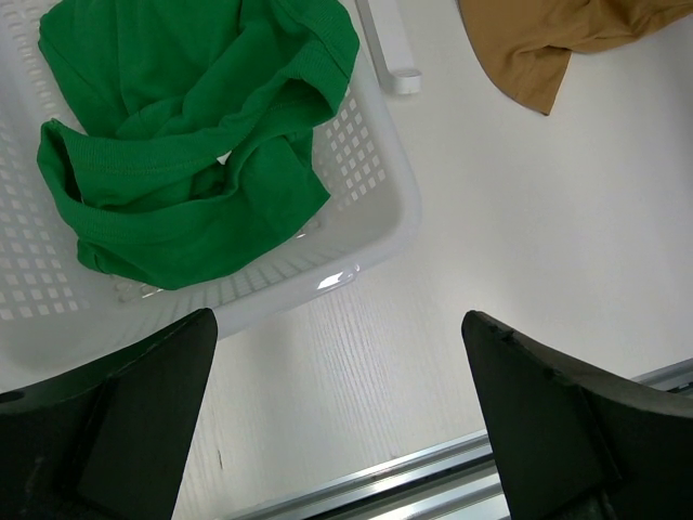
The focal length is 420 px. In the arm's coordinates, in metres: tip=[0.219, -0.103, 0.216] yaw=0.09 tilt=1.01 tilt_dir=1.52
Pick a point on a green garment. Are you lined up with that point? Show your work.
Green garment: pixel (171, 83)
Going straight down, the gripper lands at: (291, 319)
Error right in the picture ~ -0.094 m
Error up in the picture ~ 0.166 m
Picture right, in the arm's axes = (cos(yaw), sin(yaw)) = (cos(0.09), sin(0.09)) = (0.996, 0.090)
Picture up, in the arm's axes = (-sin(yaw), cos(yaw)) = (-0.090, 0.996)
Move = error right * picture right + error up * picture up = -0.094 * (0.996, 0.090) + 0.166 * (-0.090, 0.996) = (-0.109, 0.157) m
Goal = tip + move = (0.219, -0.103) + (-0.109, 0.157) = (0.110, 0.054) m
Distance to move = sqrt((-0.109)**2 + 0.157**2) = 0.191 m
Lined up (within 0.02 m)? 0.191 >= 0.02, so no
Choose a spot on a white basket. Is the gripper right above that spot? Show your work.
White basket: pixel (68, 314)
Going straight down, the gripper lands at: (291, 319)
Error right in the picture ~ -0.152 m
Error up in the picture ~ 0.001 m
Picture right, in the arm's axes = (cos(yaw), sin(yaw)) = (cos(0.09), sin(0.09)) = (0.996, 0.090)
Picture up, in the arm's axes = (-sin(yaw), cos(yaw)) = (-0.090, 0.996)
Move = error right * picture right + error up * picture up = -0.152 * (0.996, 0.090) + 0.001 * (-0.090, 0.996) = (-0.151, -0.013) m
Goal = tip + move = (0.219, -0.103) + (-0.151, -0.013) = (0.068, -0.116) m
Distance to move = sqrt((-0.151)**2 + (-0.013)**2) = 0.152 m
Lined up (within 0.02 m)? 0.152 >= 0.02, so no
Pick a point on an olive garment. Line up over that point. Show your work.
Olive garment: pixel (525, 40)
Going straight down, the gripper lands at: (291, 319)
Error right in the picture ~ 0.223 m
Error up in the picture ~ 0.275 m
Picture right, in the arm's axes = (cos(yaw), sin(yaw)) = (cos(0.09), sin(0.09)) = (0.996, 0.090)
Picture up, in the arm's axes = (-sin(yaw), cos(yaw)) = (-0.090, 0.996)
Move = error right * picture right + error up * picture up = 0.223 * (0.996, 0.090) + 0.275 * (-0.090, 0.996) = (0.197, 0.294) m
Goal = tip + move = (0.219, -0.103) + (0.197, 0.294) = (0.416, 0.191) m
Distance to move = sqrt(0.197**2 + 0.294**2) = 0.354 m
Lined up to begin with (within 0.02 m)? 0.354 >= 0.02, so no
